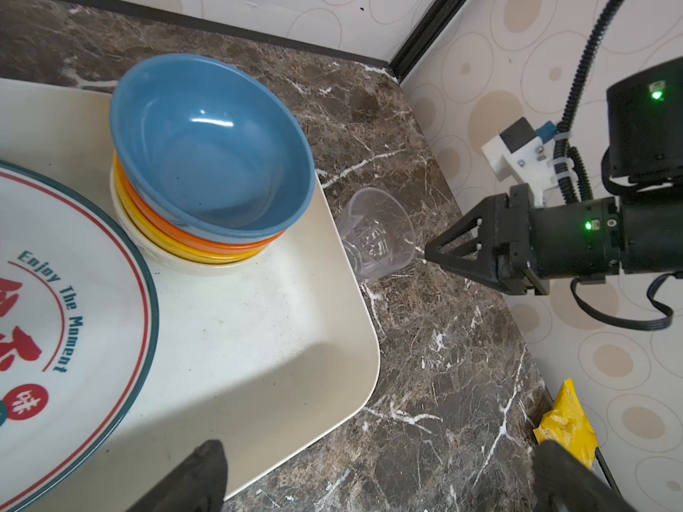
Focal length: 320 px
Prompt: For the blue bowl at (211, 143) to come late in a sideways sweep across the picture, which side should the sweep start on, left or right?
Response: right

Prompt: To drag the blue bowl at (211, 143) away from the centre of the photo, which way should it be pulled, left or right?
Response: left

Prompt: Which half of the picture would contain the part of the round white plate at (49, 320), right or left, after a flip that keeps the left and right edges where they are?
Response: left

